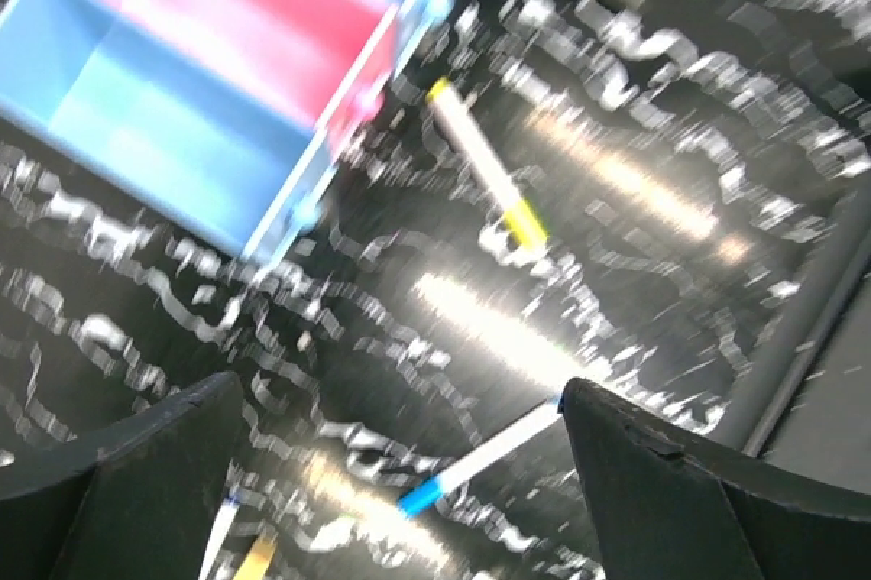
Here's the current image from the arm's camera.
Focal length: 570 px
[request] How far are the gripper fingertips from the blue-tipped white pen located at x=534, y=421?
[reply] Looks like 23.1cm.
